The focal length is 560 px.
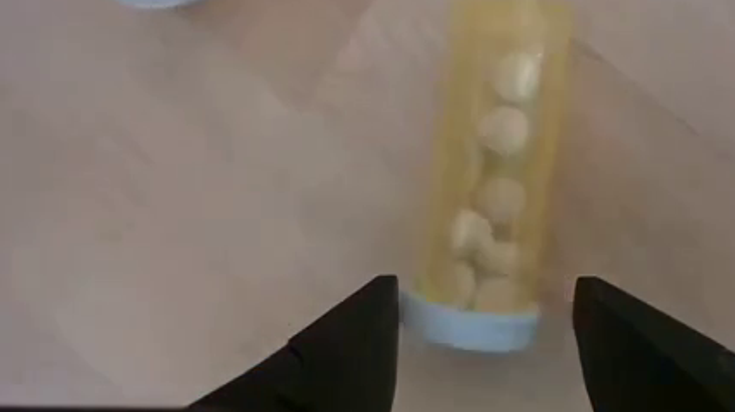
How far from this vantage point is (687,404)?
0.064 metres

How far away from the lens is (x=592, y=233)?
0.373 feet

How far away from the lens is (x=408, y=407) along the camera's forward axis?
130 millimetres

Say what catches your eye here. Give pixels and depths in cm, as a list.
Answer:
- small yellow vial [497, 171]: 11.8 cm

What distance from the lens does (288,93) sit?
13.8 cm

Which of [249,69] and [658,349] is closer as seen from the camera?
[658,349]

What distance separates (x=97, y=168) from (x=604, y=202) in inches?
5.15

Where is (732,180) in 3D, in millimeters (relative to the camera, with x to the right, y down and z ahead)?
(73, -5, 104)

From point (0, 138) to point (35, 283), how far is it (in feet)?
0.140

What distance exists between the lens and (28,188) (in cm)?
16.8

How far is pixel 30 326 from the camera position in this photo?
17.0 centimetres

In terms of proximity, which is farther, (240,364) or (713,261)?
(240,364)

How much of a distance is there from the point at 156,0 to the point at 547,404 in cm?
12.6

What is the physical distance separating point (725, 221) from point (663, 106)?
26mm

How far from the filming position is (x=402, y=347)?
13.0cm

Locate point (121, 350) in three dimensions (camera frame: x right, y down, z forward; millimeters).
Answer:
(-66, 39, 159)

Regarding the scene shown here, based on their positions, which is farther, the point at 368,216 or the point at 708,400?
the point at 368,216

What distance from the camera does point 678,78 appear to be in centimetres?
10.7
